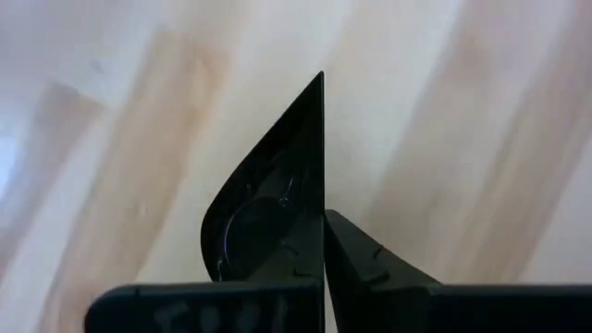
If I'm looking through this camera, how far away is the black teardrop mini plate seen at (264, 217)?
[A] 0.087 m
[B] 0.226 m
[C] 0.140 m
C
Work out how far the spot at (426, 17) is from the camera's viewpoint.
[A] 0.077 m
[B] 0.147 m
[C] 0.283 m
B
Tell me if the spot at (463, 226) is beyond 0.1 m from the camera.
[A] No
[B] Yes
B
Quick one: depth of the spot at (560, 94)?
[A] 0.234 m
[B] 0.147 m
B
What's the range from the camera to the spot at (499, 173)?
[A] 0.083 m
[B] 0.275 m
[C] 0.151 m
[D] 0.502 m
C
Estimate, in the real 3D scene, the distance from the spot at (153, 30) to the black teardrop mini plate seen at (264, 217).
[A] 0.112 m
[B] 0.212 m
A
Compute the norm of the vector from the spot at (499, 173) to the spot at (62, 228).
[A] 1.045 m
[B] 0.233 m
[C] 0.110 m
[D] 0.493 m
B
